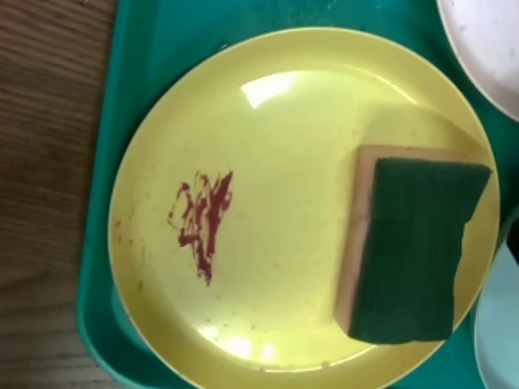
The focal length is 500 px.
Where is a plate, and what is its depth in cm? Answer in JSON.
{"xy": [252, 133], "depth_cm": 23.3}
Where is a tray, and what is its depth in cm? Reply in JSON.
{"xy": [179, 23], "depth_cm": 21.4}
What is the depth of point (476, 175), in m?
0.23
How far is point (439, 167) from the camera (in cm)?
22.1
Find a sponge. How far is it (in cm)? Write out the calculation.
Position in the image: (420, 186)
Opposite edges: (397, 344), (427, 148)
Size in the image = √((427 - 397)² + (344 - 148)²) = 198 px
Physical size ≈ 9.6 cm
Distance = focal length × physical size / size in the image = 500 × 9.6 / 198 = 24.2 cm
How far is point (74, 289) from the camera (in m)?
0.25
